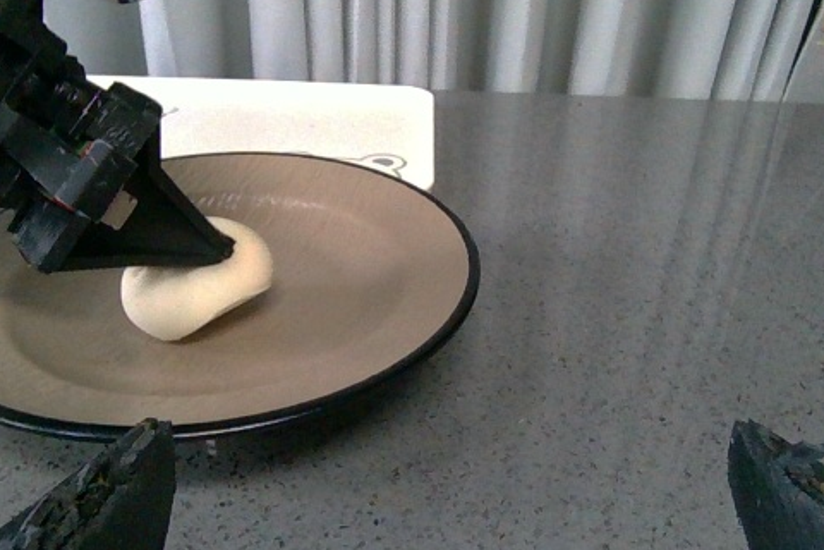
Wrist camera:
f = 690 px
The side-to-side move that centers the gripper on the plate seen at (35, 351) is 14 cm left.
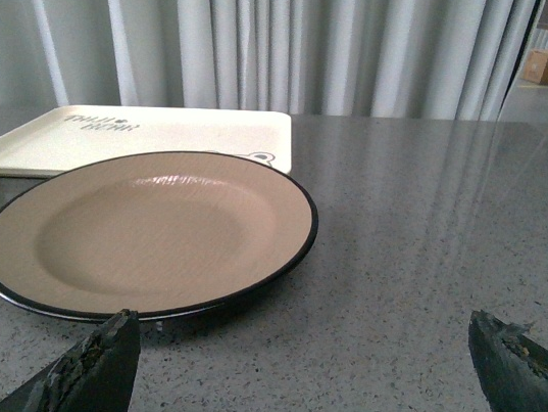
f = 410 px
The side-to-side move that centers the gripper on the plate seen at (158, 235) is 9 cm left.
